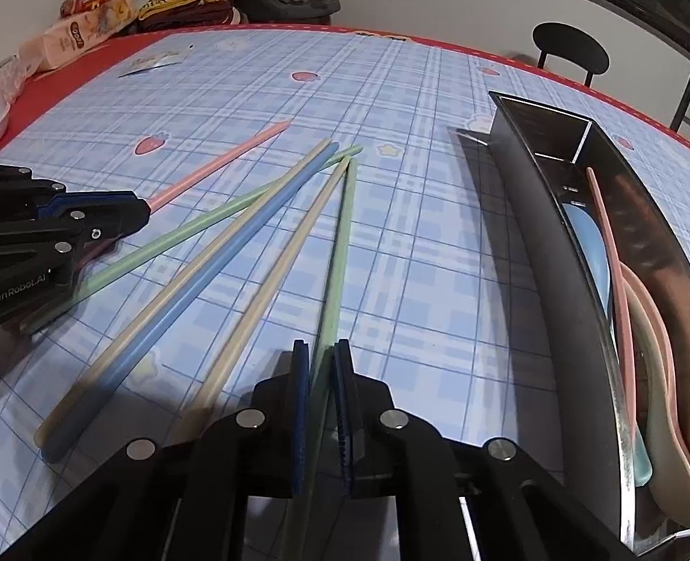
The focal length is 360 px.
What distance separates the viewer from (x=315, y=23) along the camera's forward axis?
0.849 m

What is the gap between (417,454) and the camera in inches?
2.71

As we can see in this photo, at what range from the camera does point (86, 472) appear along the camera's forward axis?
0.308 feet

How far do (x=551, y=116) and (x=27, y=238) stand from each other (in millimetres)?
314

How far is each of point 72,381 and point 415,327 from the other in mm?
150

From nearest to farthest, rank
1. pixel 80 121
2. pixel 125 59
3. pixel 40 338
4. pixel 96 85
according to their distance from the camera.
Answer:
pixel 40 338 → pixel 80 121 → pixel 96 85 → pixel 125 59

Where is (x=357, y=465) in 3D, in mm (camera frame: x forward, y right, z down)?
(71, 3, 41)

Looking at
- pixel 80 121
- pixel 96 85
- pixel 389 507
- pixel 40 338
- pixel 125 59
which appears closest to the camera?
pixel 389 507

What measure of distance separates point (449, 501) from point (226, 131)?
0.252 metres

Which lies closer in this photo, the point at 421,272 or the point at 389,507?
the point at 389,507

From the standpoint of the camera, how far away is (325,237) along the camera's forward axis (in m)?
0.171

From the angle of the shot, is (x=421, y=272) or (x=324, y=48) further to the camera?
(x=324, y=48)

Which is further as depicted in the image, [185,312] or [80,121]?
[80,121]

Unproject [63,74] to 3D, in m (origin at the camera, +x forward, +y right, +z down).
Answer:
(0.370, -0.460, -0.336)

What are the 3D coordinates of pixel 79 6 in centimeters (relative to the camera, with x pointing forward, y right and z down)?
(37.9, -50.3, -52.7)

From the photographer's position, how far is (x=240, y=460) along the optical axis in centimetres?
6.7

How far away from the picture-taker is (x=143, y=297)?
5.67 inches

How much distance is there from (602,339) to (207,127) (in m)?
0.270

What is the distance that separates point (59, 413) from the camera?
103 mm

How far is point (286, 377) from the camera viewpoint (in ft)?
0.328

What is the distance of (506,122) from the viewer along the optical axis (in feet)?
0.604

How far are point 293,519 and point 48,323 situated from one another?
0.146 m

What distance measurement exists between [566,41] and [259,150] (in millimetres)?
1025
